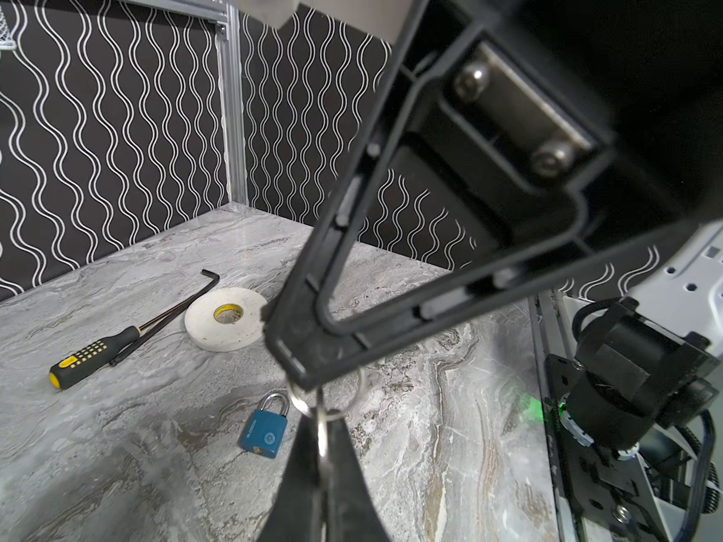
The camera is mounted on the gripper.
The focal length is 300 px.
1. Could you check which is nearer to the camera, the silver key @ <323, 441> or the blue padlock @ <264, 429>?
the silver key
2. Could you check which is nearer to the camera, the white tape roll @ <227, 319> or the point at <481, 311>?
the point at <481, 311>
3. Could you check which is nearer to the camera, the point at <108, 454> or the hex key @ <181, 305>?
the point at <108, 454>
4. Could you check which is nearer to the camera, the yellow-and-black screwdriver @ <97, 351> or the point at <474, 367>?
the yellow-and-black screwdriver @ <97, 351>
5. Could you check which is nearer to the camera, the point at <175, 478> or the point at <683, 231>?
the point at <683, 231>
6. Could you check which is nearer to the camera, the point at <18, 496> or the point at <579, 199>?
the point at <579, 199>
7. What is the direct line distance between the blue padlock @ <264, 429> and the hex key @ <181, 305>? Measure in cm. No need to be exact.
24 cm
